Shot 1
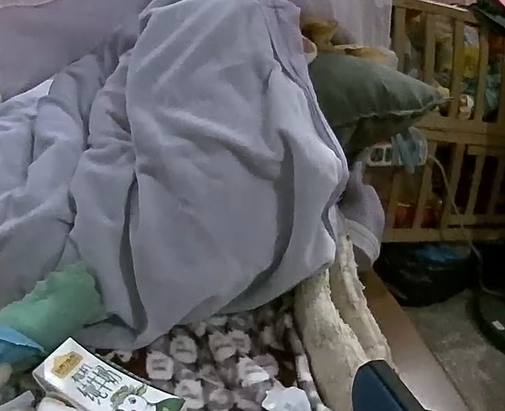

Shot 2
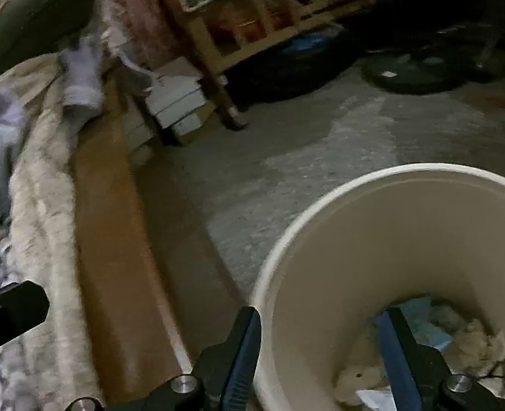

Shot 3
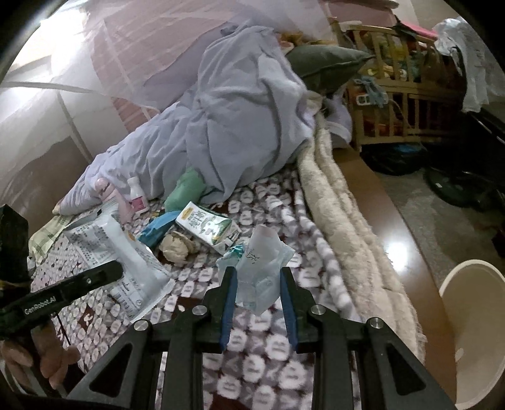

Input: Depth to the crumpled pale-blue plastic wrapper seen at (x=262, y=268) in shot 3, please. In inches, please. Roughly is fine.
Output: That's 4 inches.
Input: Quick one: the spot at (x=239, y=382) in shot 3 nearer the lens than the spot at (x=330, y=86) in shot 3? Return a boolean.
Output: true
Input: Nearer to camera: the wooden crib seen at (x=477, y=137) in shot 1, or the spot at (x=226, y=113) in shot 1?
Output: the spot at (x=226, y=113) in shot 1
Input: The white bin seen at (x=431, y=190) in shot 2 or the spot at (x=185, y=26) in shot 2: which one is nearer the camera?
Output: The closer one is the white bin seen at (x=431, y=190) in shot 2.
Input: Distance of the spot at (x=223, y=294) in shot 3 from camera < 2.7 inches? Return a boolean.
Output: false
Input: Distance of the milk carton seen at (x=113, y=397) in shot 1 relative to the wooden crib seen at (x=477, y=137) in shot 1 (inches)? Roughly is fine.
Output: I'd say 43 inches.
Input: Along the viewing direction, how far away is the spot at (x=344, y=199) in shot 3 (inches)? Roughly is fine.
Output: It's roughly 9 inches from the lens.
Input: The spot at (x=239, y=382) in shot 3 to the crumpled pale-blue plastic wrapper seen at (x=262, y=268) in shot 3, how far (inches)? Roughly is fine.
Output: 5 inches or so.
